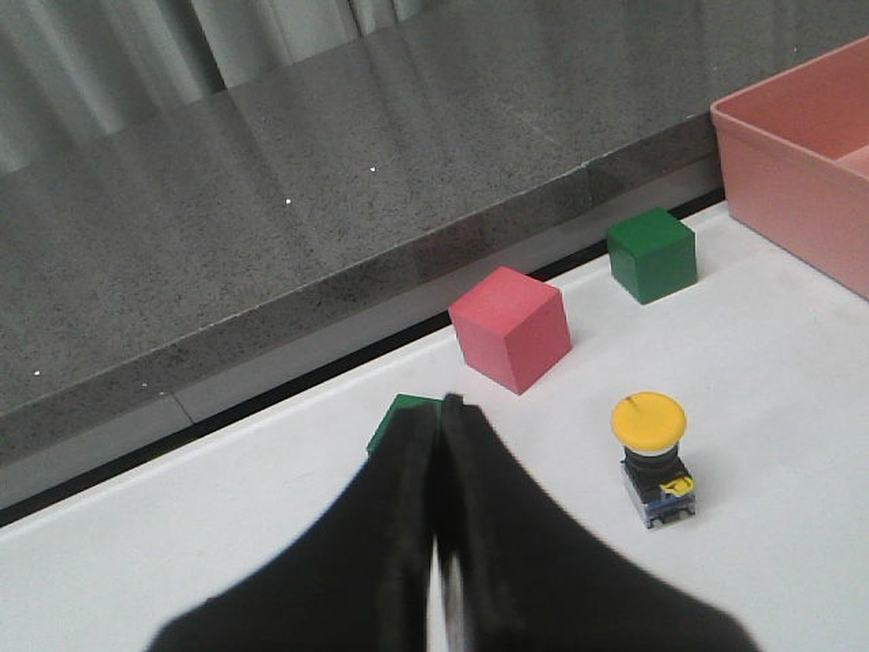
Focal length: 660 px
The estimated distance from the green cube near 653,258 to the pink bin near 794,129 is 176 millimeters.
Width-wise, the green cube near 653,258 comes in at 68 millimeters.
